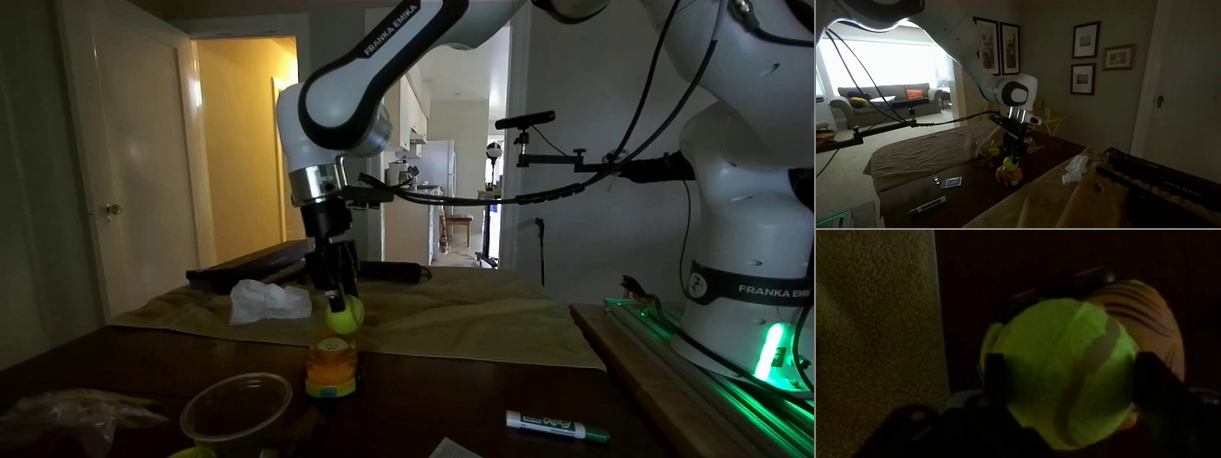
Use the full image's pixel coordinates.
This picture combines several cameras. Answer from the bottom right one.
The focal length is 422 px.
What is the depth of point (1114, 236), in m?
0.278
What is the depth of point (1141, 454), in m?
0.296
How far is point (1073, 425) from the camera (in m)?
0.159
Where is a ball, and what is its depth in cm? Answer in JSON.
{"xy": [1062, 371], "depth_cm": 15.6}
